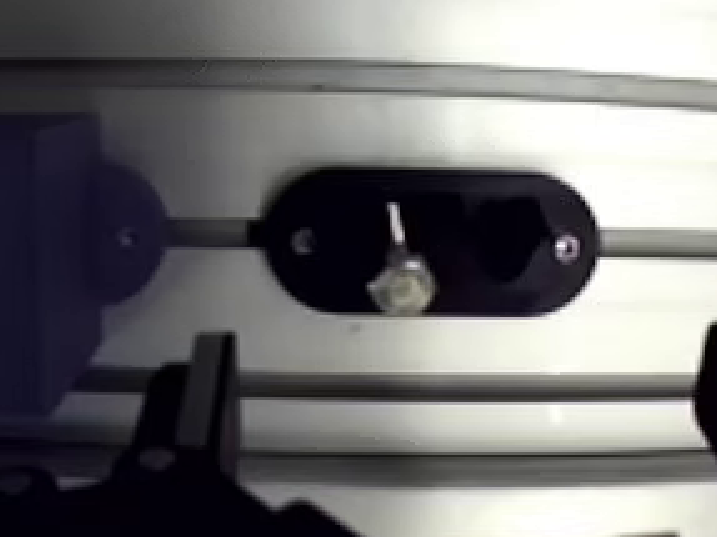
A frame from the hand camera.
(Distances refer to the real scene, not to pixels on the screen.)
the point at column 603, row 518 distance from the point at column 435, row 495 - 6.0 cm
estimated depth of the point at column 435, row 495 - 31.2 cm
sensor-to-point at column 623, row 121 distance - 29.9 cm
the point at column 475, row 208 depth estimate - 28.6 cm
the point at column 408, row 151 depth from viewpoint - 29.8 cm
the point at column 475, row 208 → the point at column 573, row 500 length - 10.8 cm
